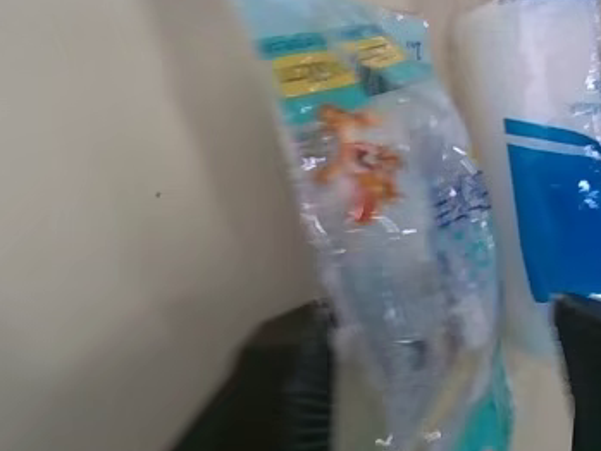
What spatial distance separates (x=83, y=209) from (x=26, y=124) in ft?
0.039

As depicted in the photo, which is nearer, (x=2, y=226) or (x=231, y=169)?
(x=2, y=226)

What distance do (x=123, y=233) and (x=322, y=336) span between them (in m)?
0.030

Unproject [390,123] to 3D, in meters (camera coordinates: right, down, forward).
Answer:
(0.016, -0.018, 0.123)

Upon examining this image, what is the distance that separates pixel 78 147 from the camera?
0.090 m

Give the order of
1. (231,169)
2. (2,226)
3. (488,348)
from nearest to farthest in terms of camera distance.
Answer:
(2,226) < (231,169) < (488,348)

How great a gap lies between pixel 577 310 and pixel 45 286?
6.8 centimetres

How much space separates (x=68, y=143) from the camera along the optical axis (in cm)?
9.0

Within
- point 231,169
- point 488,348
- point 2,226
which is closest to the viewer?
point 2,226

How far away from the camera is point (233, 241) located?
0.348 feet

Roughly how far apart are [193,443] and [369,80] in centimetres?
7.4

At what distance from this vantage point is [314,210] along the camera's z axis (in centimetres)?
10.1

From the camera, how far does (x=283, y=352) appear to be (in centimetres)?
8.1

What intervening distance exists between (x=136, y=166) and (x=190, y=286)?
18 millimetres

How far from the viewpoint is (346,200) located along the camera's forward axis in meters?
0.105

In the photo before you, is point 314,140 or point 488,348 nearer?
point 314,140

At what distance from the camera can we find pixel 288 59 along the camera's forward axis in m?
0.109

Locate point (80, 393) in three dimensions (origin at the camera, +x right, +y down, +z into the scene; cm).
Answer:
(-2.7, 2.1, 8.6)

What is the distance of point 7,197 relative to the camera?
8.3 cm

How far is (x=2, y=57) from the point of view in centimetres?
8.5

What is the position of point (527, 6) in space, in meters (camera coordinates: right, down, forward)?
(0.062, -0.060, 0.181)

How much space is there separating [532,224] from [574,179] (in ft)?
0.054
